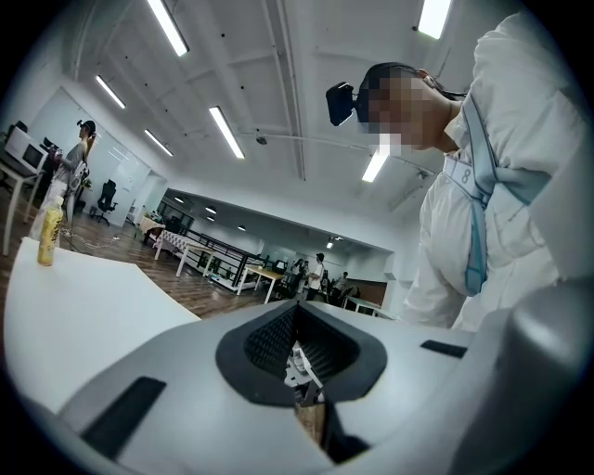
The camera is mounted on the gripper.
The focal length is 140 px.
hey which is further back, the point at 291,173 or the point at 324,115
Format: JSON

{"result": "point at 291,173"}

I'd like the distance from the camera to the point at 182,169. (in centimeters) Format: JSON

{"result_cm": 417}

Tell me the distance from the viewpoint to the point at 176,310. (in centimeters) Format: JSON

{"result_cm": 41}

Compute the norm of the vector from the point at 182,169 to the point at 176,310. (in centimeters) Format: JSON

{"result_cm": 608}

